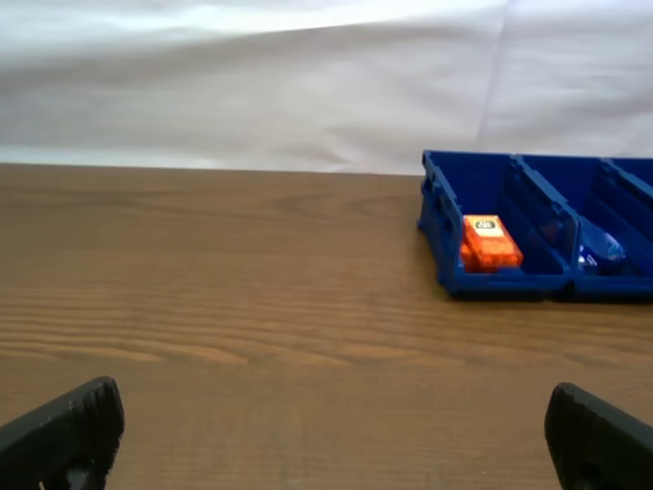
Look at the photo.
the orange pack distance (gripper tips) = 316mm
